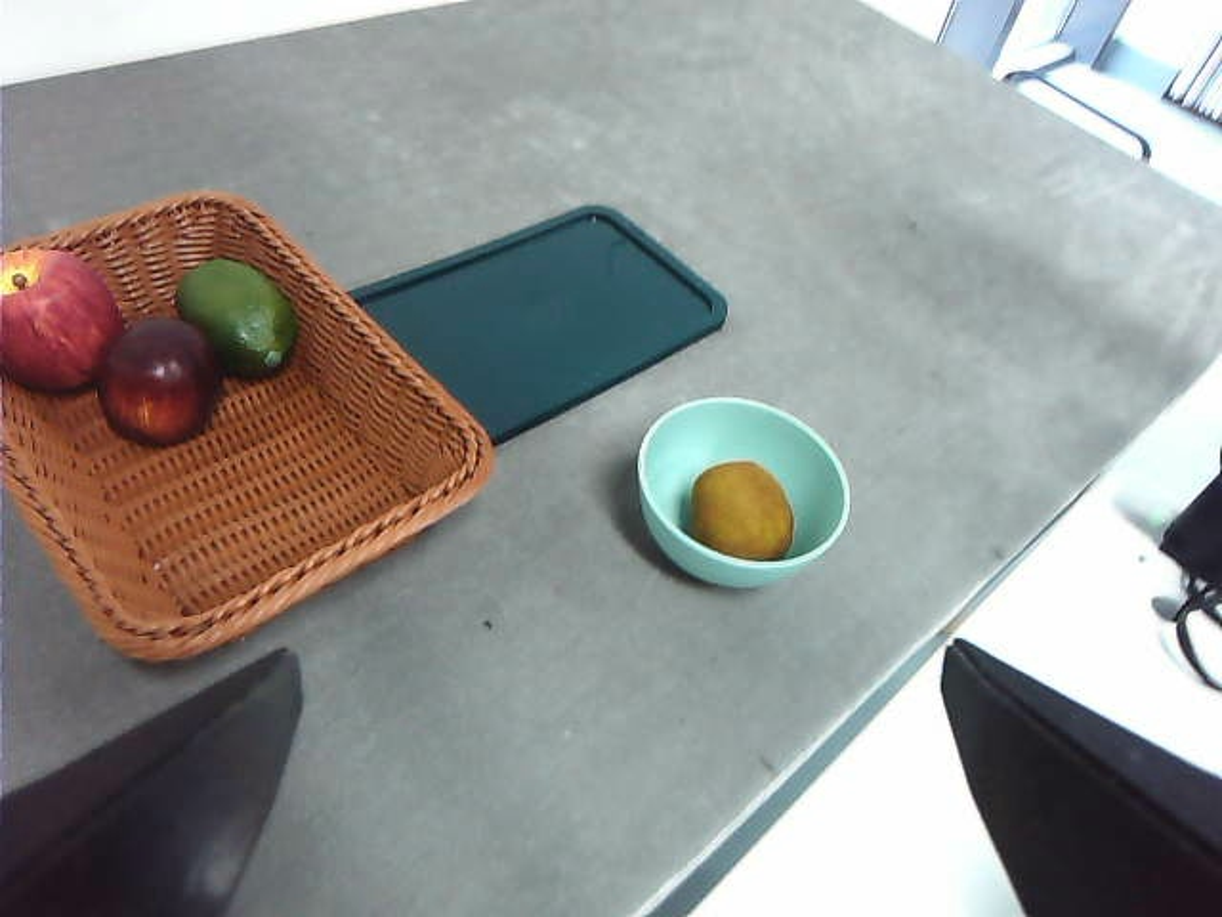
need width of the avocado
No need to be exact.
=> The avocado: about 2 inches.
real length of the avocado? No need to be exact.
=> About 3 inches, I think.
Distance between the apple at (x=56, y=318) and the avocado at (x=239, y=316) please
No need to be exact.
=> Approximately 3 inches.
